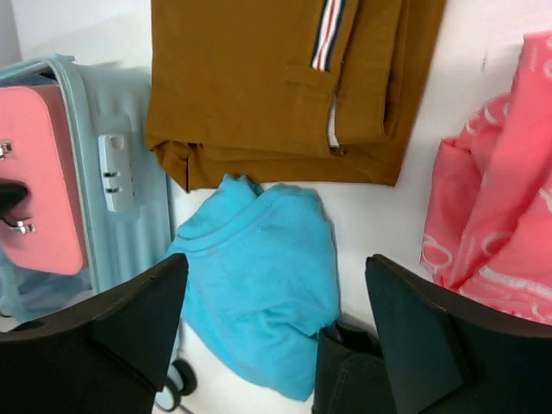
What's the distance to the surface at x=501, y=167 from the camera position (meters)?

0.155 m from the camera.

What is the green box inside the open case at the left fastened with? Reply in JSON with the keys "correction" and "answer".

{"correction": "The box is pink, not green.", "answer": "It has silver metal clasps."}

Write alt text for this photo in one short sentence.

Folded fabrics lie on a white surface beside an open case, with two black gripper fingers in the foreground.

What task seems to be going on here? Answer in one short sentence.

The gripper seems to be handling folded clothes or cloths, perhaps to pack them into a suitcase.

